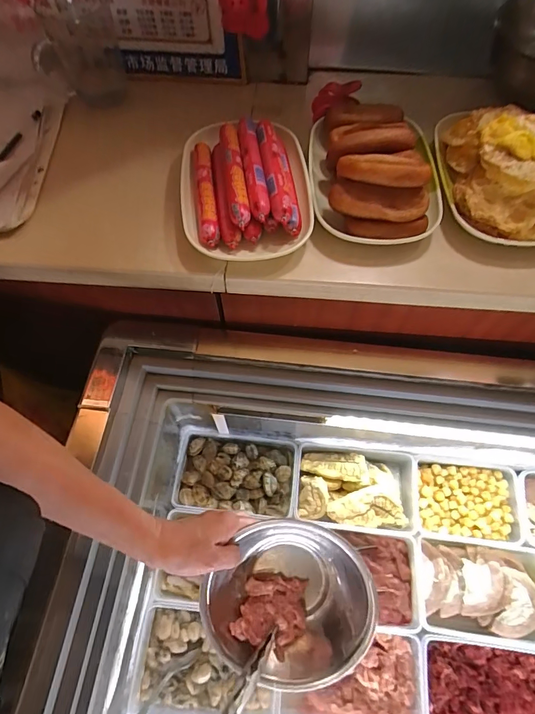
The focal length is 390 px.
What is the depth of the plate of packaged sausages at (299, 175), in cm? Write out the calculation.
Edge pixels: (223, 123), (223, 261)
True size ≈ 15.8 cm
Size in pixels = 261 − 123 = 138 px
Distance from the camera = focal length × true size / size in pixels = 390 × 15.8 / 138 = 44.7 cm
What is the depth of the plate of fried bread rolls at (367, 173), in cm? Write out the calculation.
Edge pixels: (375, 103), (375, 244)
True size ≈ 16.1 cm
Size in pixels = 244 − 103 = 141 px
Distance from the camera = focal length × true size / size in pixels = 390 × 16.1 / 141 = 44.5 cm
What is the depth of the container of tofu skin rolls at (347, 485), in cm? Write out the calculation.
Edge pixels: (299, 484), (411, 495)
True size ≈ 18.2 cm
Size in pixels = √((411 − 299)² + (495 − 484)²) = 113 px
Distance from the camera = focal length × true size / size in pixels = 390 × 18.2 / 113 = 62.8 cm
